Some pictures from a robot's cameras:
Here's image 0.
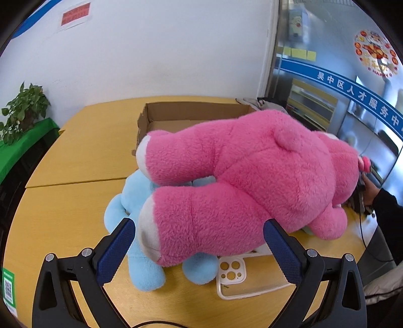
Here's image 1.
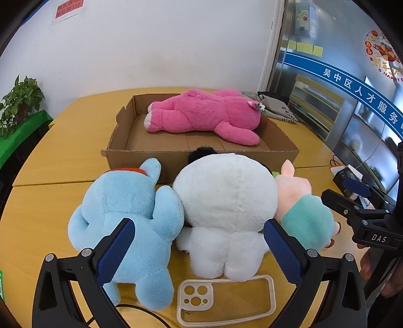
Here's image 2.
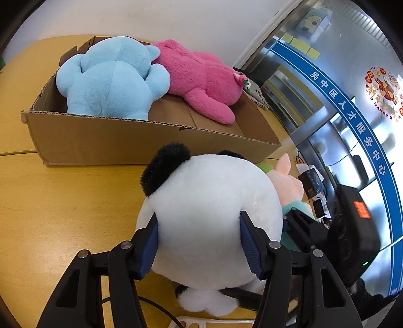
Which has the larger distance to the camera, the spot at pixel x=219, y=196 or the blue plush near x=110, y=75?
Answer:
blue plush near x=110, y=75
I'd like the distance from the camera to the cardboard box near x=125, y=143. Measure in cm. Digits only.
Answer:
15.7
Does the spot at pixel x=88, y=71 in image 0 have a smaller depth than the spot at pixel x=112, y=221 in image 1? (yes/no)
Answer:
no
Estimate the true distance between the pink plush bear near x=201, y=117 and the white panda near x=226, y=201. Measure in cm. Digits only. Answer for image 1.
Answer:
30.6
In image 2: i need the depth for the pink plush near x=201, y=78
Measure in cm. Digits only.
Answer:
31.1
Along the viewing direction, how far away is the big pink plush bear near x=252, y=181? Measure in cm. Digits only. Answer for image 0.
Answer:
14.2
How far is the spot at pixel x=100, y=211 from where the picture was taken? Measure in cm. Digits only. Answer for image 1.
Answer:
16.1
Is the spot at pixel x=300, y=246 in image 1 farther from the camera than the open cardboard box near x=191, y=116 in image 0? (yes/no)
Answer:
no
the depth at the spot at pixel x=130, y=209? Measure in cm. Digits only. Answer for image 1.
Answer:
17.2
